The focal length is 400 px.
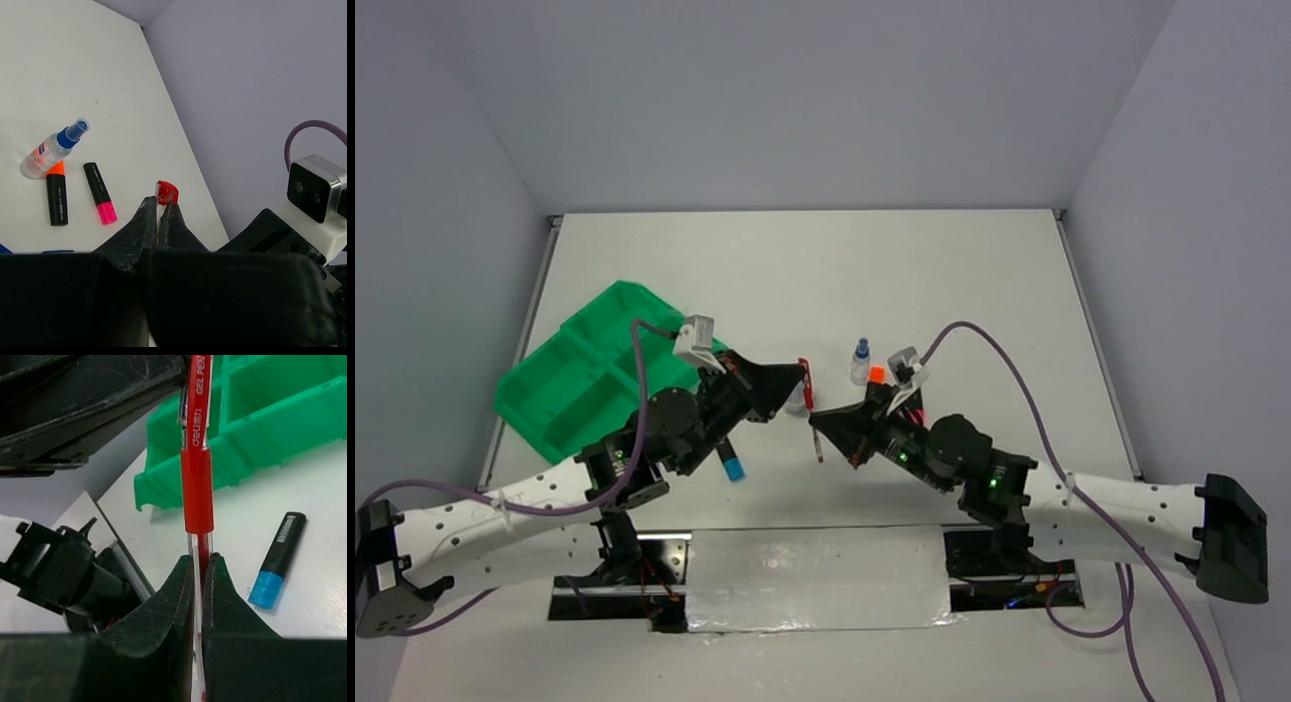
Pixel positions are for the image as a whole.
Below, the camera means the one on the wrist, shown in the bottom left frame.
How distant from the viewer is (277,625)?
35.7 cm

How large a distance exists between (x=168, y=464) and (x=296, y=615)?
0.765 feet

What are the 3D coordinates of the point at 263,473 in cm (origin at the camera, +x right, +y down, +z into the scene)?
(11.1, -6.8, 47.4)

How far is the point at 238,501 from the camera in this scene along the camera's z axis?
478mm

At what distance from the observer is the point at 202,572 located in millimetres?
130

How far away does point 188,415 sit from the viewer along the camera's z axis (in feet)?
0.40

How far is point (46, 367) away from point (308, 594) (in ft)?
0.97

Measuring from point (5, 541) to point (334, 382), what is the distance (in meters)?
0.37

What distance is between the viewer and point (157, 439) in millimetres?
589

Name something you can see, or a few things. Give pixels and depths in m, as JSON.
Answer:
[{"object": "thin red pen", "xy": [197, 428], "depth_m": 0.121}, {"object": "blue-ended highlighter", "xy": [277, 559], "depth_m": 0.377}]

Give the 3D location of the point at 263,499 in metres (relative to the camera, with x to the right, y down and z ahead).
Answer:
(0.105, -0.034, 0.451)

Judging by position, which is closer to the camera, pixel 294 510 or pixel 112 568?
pixel 294 510

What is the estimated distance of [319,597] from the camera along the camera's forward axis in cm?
34.4

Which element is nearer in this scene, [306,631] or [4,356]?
[4,356]

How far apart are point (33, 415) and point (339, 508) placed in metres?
0.32

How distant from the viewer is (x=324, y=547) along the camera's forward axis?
1.198 ft

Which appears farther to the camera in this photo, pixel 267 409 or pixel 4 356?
pixel 267 409

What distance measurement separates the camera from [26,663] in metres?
0.03
